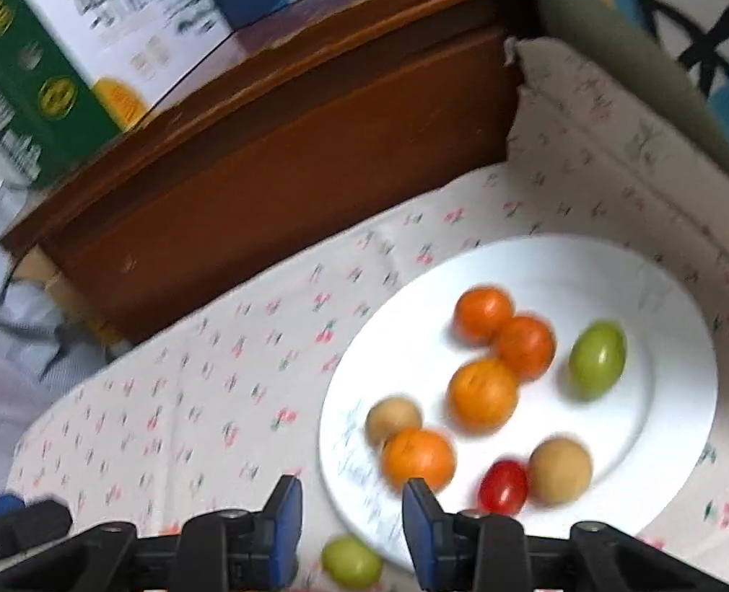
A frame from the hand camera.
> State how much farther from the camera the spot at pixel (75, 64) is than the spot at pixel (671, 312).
90mm
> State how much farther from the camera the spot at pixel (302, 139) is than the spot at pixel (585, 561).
326mm
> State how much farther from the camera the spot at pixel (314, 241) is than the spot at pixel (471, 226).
78mm
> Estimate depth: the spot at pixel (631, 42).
221mm
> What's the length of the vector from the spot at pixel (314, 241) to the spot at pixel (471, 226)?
142mm
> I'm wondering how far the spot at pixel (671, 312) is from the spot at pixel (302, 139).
285mm
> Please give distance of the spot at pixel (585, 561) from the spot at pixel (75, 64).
414mm
